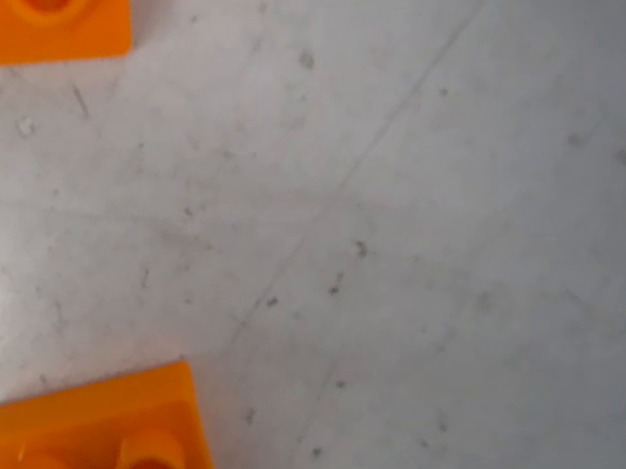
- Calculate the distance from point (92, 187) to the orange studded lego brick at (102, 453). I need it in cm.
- 3cm.
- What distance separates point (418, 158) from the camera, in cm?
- 8cm.
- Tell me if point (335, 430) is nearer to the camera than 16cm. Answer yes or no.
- Yes.
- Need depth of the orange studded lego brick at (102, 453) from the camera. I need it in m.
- 0.07m.
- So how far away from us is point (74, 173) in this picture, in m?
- 0.07m.
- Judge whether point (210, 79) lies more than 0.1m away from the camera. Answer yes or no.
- No.
